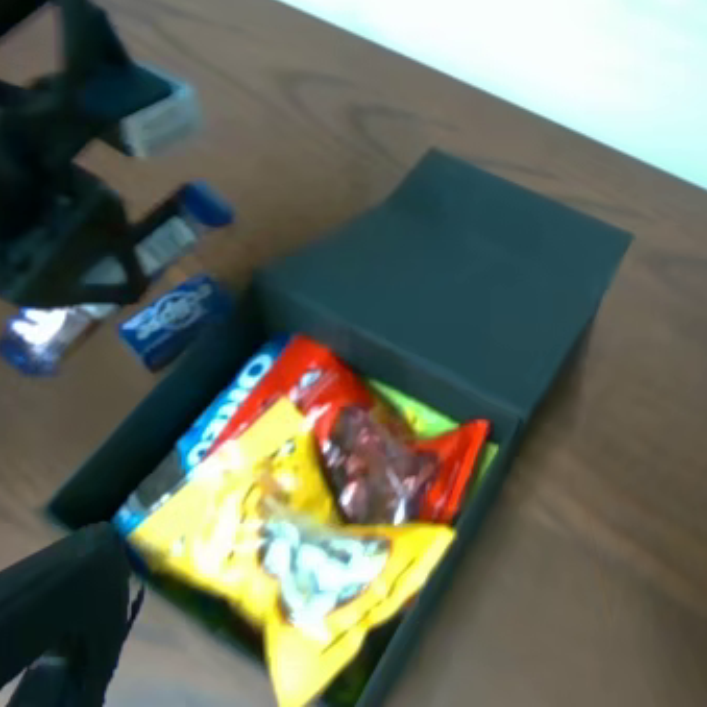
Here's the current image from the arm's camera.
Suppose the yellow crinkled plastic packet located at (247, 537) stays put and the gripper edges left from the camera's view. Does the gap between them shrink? yes
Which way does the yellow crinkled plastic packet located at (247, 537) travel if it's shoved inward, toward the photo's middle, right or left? right
